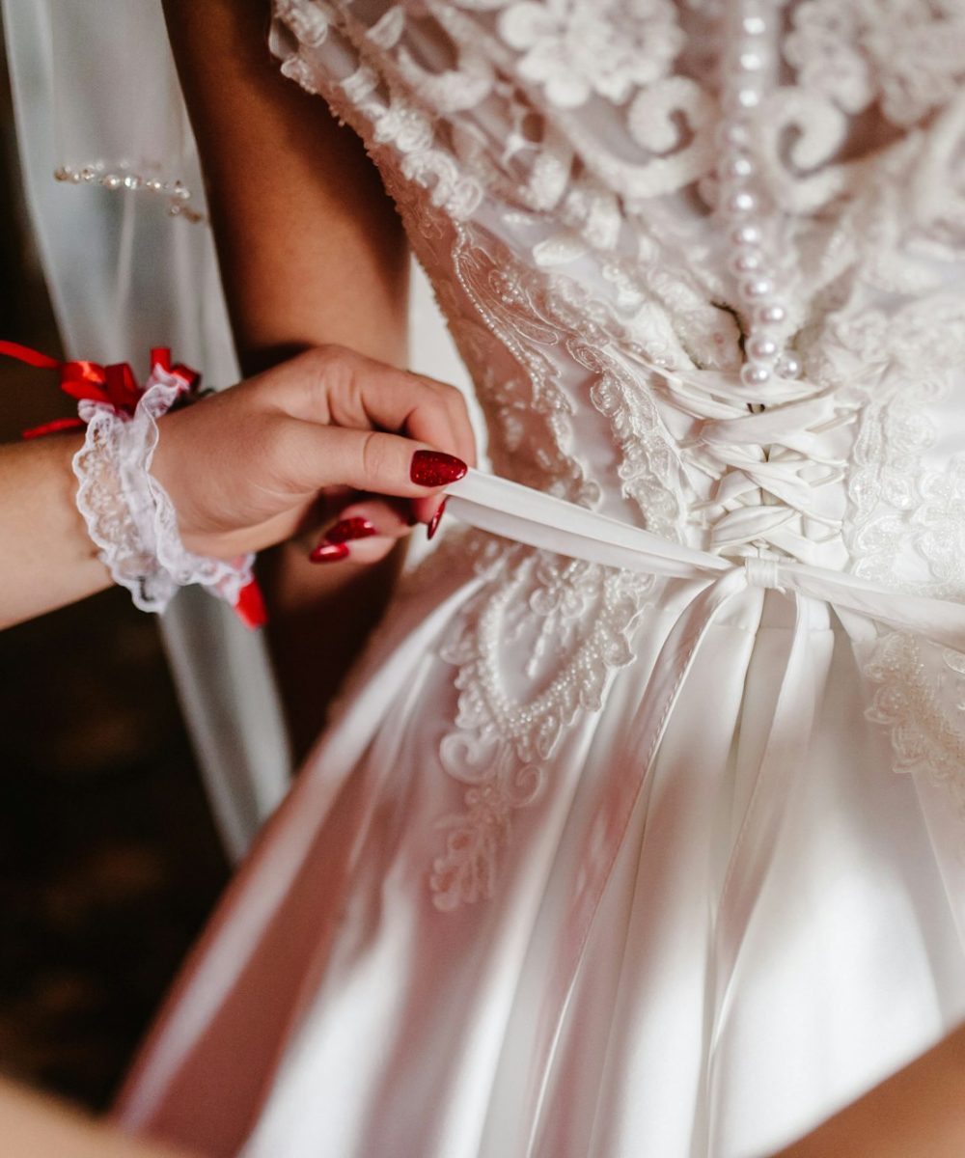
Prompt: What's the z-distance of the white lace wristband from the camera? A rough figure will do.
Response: 20 inches

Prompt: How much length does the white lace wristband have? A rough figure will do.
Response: 3 inches

